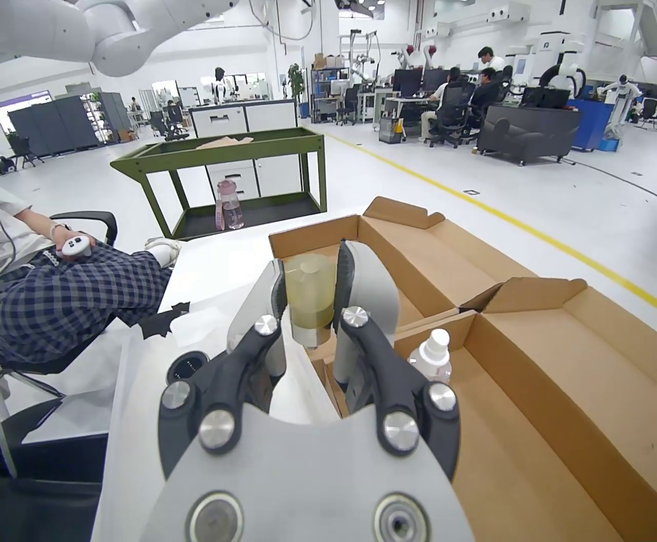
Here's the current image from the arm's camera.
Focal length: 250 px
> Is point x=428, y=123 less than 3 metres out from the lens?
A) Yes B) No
B
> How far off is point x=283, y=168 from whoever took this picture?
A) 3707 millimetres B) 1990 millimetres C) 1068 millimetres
B
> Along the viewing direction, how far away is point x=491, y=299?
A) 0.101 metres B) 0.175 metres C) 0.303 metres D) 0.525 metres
C
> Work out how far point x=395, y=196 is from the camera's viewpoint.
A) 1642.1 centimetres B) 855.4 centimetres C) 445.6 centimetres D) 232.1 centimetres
D
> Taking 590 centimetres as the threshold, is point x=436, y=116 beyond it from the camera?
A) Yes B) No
B
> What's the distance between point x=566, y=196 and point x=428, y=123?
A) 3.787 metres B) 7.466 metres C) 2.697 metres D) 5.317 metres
C
